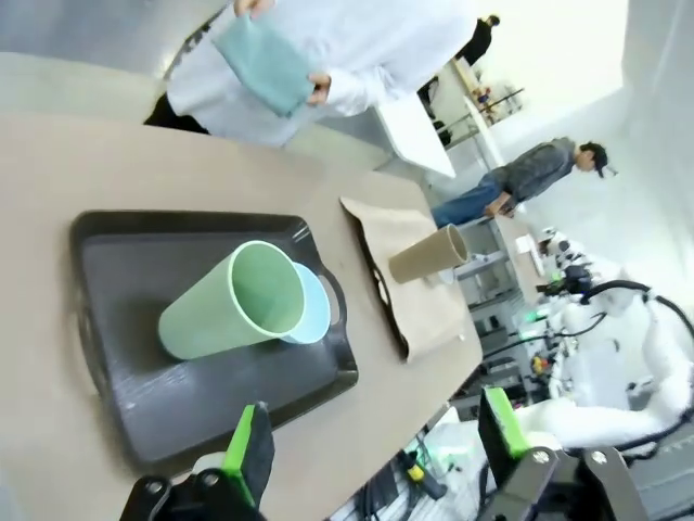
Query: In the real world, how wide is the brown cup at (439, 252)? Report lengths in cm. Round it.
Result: 7 cm
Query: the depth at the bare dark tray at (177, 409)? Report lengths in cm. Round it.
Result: 38 cm
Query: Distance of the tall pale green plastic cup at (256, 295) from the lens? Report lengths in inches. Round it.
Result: 16 in
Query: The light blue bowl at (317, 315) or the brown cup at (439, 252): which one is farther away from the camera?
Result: the brown cup
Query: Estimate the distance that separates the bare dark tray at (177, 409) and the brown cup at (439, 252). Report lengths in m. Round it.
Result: 0.57 m
